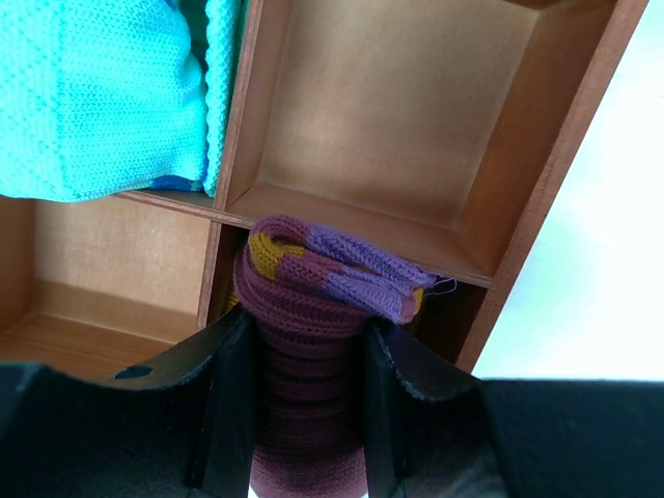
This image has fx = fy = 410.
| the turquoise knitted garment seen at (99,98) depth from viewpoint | 9.2 cm |
